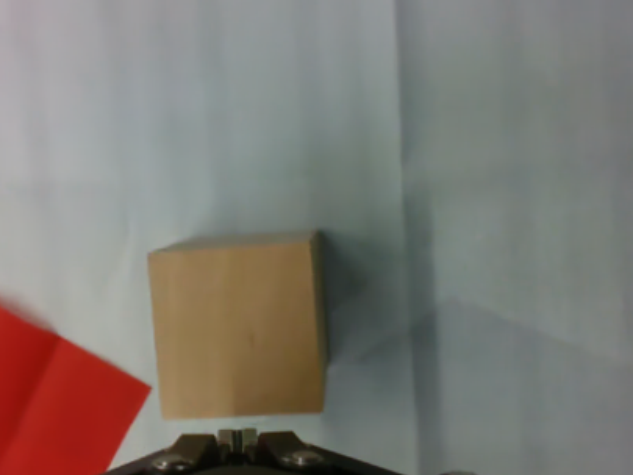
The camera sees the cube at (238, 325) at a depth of 24.5 centimeters.
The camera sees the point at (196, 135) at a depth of 29.6 centimeters.
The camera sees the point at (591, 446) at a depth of 30.6 centimeters.
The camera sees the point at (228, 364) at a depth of 24.6 centimeters.
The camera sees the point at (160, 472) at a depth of 12.6 centimeters.
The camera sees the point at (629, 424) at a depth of 30.5 centimeters.
